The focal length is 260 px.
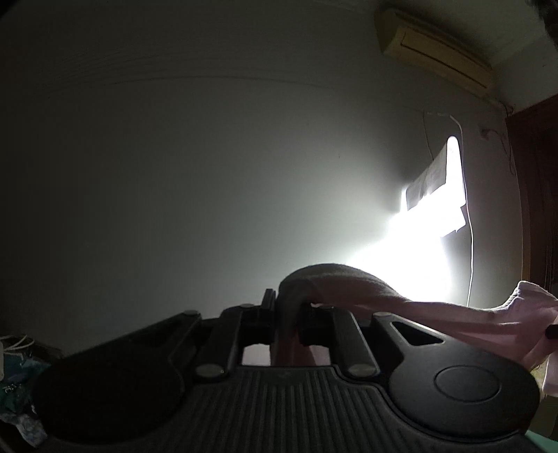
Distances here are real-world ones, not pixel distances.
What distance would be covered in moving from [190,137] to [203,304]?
56.5 cm

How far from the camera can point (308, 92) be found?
2.985ft

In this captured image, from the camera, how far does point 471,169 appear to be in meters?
1.04

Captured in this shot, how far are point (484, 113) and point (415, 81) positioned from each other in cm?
57.4

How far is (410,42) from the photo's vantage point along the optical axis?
90.3cm

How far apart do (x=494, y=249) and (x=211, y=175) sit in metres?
1.38

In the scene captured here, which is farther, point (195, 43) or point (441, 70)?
point (441, 70)

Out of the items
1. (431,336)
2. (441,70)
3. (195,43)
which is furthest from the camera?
(441,70)

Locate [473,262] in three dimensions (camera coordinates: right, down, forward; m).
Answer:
(0.879, 0.143, 0.996)

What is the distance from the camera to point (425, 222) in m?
0.77

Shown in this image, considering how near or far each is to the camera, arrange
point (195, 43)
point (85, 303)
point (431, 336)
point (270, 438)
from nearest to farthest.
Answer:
point (270, 438), point (431, 336), point (85, 303), point (195, 43)

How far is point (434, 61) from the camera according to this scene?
38.31 inches

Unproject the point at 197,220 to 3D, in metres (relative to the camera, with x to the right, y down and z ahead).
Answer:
(-0.291, -0.038, 0.804)

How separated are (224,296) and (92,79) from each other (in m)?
1.10

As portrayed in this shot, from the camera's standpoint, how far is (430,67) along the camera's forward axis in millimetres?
1025

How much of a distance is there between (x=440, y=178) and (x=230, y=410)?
0.67 metres

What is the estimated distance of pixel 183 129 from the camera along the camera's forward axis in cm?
81.4

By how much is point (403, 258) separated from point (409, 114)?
64.3 cm

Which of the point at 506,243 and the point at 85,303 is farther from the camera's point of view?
the point at 506,243

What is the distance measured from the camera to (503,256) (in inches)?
41.46

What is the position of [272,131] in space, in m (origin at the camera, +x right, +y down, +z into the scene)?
(-0.051, -0.358, 0.871)

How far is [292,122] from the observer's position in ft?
2.91

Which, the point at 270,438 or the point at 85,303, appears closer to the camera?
the point at 270,438
